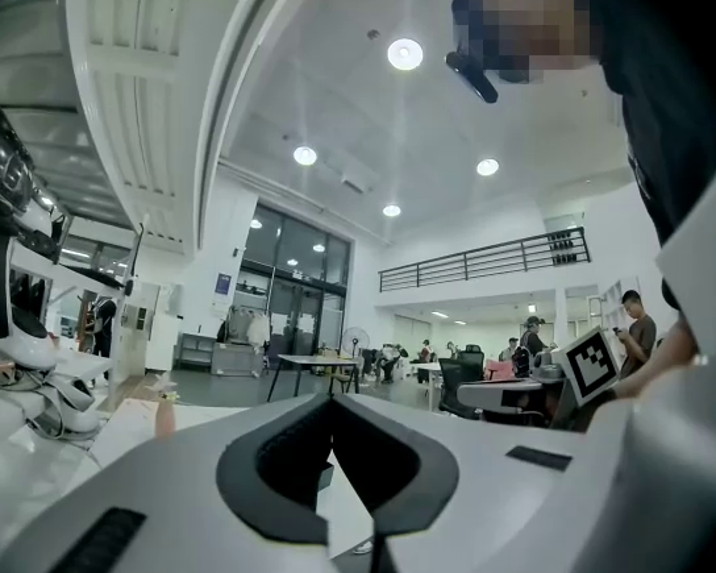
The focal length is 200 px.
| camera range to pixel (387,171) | 4.75 metres |
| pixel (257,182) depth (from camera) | 4.46 metres |
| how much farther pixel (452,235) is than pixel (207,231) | 2.25 metres |
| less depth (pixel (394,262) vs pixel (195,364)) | pixel (195,364) |
